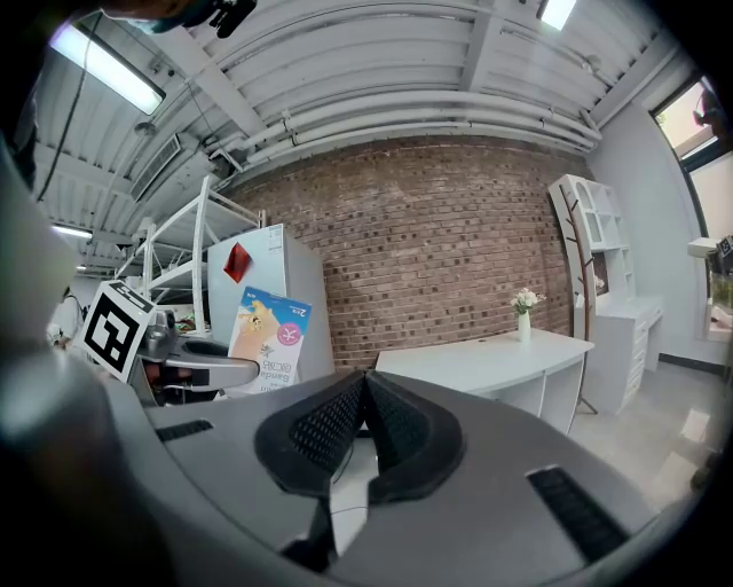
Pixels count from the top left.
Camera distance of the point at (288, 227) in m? 1.38
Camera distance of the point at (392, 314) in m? 1.22
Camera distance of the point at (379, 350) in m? 1.23
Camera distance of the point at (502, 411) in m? 0.05
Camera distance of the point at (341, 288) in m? 1.28
